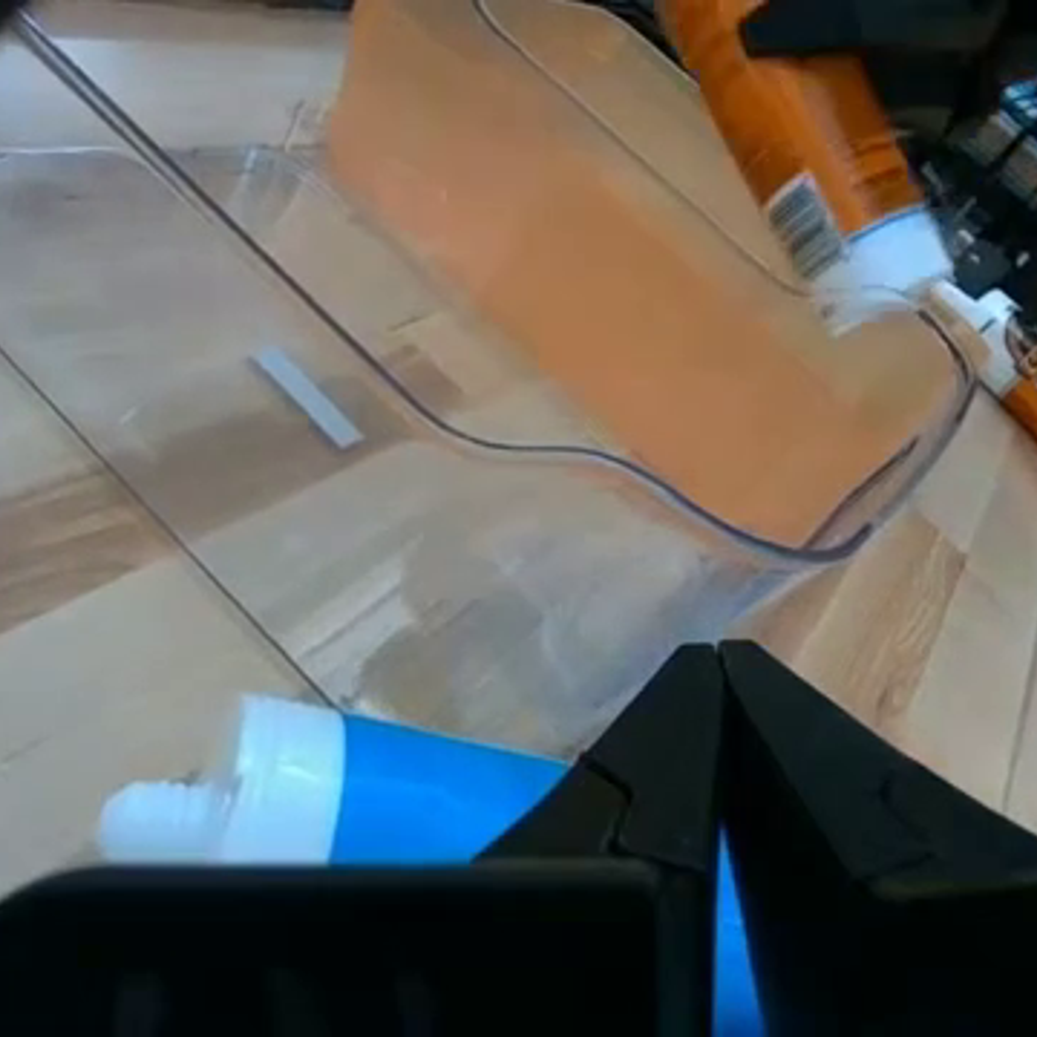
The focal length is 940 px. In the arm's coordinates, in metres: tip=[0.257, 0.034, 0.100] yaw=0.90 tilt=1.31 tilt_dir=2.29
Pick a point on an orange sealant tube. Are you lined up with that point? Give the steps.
Orange sealant tube: at (799, 119)
Spot straight below the gripper: below the image
Offset right in the image ≈ 0.032 m
Offset up in the image ≈ 0.236 m
Image right, in the arm's axes = (cos(yaw), sin(yaw)) = (cos(0.90), sin(0.90)) = (0.622, 0.783)
Image up, in the arm's axes = (-sin(yaw), cos(yaw)) = (-0.783, 0.622)
Move = offset right * image right + offset up * image up = 0.032 * (0.622, 0.783) + 0.236 * (-0.783, 0.622) = (-0.165, 0.172) m
Goal = tip + move = (0.257, 0.034) + (-0.165, 0.172) = (0.092, 0.206) m
Distance to move = sqrt((-0.165)^2 + 0.172^2) = 0.238 m
Lined up (within 0.02 m)? 0.238 >= 0.02, so no
